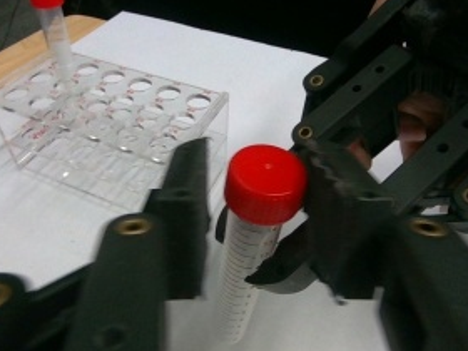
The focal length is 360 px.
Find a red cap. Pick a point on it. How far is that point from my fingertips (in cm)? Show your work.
Where the fingertips would meet: at (254, 181), depth ≈ 11.4 cm
Red cap: at (264, 188), depth ≈ 9.3 cm
Forward = object depth − fingertip depth = 9.3 − 11.4 = -2.1 cm
Right of the fingertips ≈ 0.1 cm
Down from the fingertips ≈ 0.0 cm
Straight-line distance = √(forward² + right² + down²) = √((-2.1)² + 0.1² + 0.0²) = 2.1 cm
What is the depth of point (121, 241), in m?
0.07
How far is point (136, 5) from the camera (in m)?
1.32
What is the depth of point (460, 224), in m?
0.10
